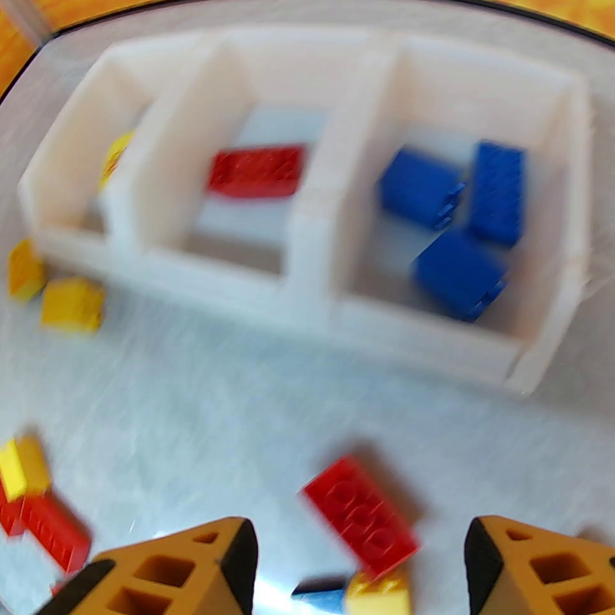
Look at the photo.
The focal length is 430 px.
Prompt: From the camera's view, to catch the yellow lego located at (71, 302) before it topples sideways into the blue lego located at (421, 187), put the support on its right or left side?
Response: right

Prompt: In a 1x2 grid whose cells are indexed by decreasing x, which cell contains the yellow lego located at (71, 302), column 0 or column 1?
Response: column 1

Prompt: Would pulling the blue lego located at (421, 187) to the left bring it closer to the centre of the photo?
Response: yes

